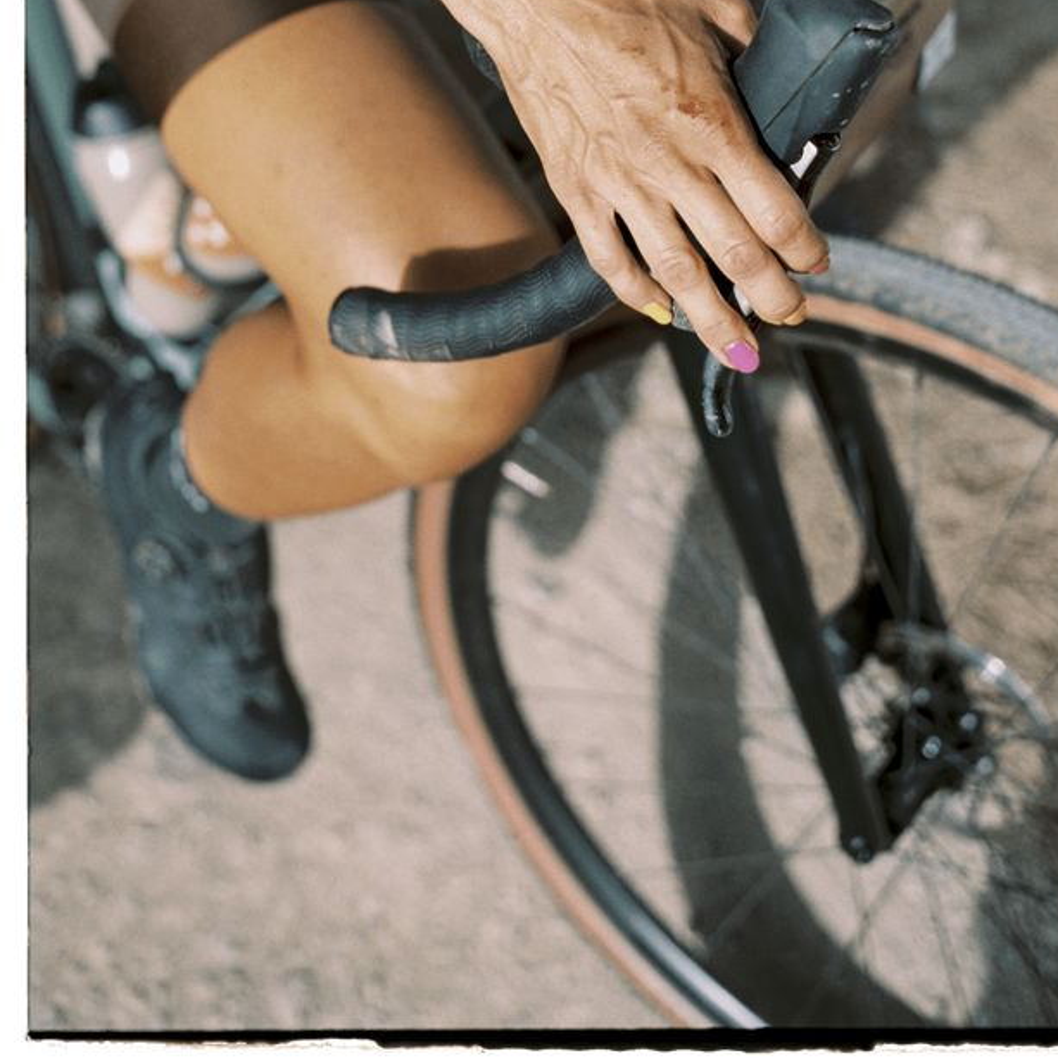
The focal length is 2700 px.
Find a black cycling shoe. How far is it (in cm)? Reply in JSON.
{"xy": [199, 598], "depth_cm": 165.0}
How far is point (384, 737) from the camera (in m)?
1.726
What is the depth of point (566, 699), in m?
1.731
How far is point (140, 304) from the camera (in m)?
1.601
